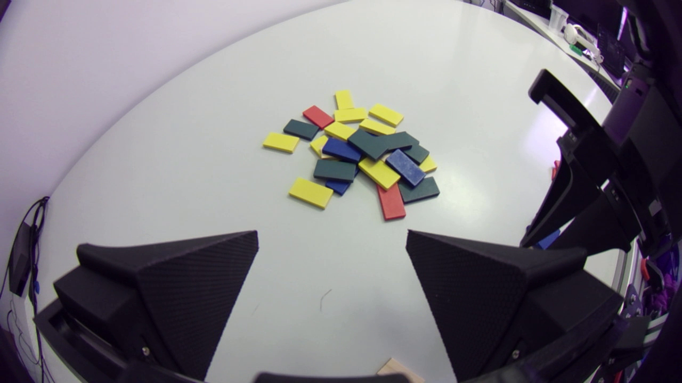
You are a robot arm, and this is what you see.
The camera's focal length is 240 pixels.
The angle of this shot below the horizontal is 61°.
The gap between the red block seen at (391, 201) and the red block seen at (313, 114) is 4.2 inches.
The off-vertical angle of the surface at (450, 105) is 90°.
